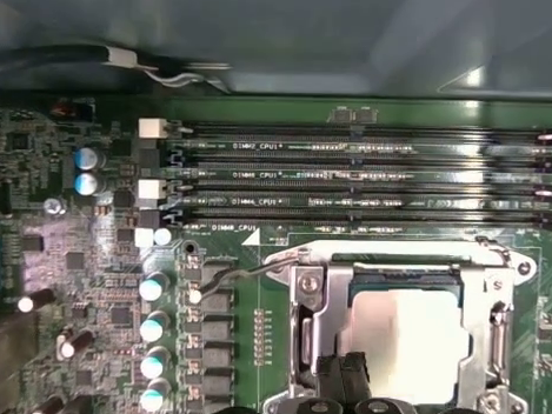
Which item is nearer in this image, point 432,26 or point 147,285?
point 432,26

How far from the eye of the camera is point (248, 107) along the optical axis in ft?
0.56

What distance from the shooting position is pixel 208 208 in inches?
6.85

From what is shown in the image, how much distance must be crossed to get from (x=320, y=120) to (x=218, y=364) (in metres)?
0.10

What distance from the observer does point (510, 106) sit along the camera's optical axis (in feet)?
0.54

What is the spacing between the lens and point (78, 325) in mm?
182

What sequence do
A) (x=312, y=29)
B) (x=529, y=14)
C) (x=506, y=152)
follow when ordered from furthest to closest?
1. (x=506, y=152)
2. (x=312, y=29)
3. (x=529, y=14)

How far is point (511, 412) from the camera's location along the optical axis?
0.579 feet

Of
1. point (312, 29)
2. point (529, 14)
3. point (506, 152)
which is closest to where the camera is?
point (529, 14)

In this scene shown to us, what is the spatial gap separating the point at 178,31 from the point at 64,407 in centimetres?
14.6

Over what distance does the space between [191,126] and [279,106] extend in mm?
33

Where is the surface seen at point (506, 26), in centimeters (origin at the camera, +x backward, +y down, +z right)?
(-8.7, -3.6, 4.5)

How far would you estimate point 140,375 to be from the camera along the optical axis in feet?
0.60

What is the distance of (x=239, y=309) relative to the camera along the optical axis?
0.585ft

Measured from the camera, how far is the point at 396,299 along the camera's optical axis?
0.17 meters

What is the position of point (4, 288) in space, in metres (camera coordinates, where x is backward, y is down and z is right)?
(-0.181, 0.030, -0.101)

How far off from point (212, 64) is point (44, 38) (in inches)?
1.77

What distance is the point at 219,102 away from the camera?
17.0cm

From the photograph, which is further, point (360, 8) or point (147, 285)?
point (147, 285)

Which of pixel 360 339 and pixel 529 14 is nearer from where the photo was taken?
pixel 529 14

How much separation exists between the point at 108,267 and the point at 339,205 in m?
0.09

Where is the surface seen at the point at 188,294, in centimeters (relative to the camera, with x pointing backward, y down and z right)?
(-17.9, 3.3, -3.2)

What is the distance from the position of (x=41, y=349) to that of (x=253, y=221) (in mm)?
94
